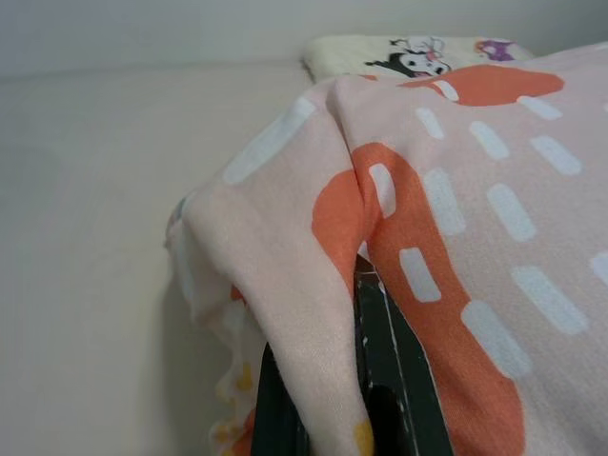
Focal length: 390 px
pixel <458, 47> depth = 93.7 cm
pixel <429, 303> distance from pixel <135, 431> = 37.7 cm
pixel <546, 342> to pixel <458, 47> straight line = 102.4 cm
